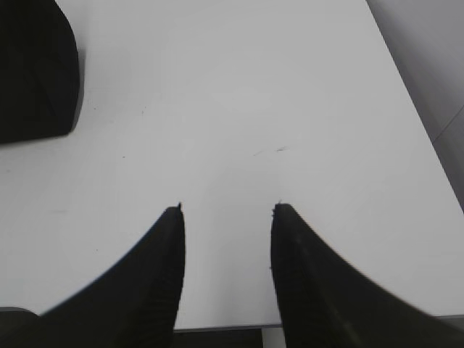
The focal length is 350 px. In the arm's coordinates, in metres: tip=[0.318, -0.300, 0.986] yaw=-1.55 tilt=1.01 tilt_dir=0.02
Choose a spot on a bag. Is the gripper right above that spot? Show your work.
Bag: at (36, 69)
Where the gripper would land: (224, 333)
Gap right in the image ≈ -0.183 m
Gap up in the image ≈ 0.225 m
Image right, in the arm's axes = (cos(yaw), sin(yaw)) = (cos(-1.55), sin(-1.55)) = (0.021, -1.000)
Image up, in the arm's axes = (-sin(yaw), cos(yaw)) = (1.000, 0.021)
Move = gap right × image right + gap up × image up = -0.183 × (0.021, -1.000) + 0.225 × (1.000, 0.021) = (0.221, 0.188) m
Goal = tip + move = (0.318, -0.300) + (0.221, 0.188) = (0.539, -0.112) m
Distance to move = √(0.221² + 0.188²) = 0.290 m
Lined up (within 0.02 m)? 0.290 ≥ 0.02, so no
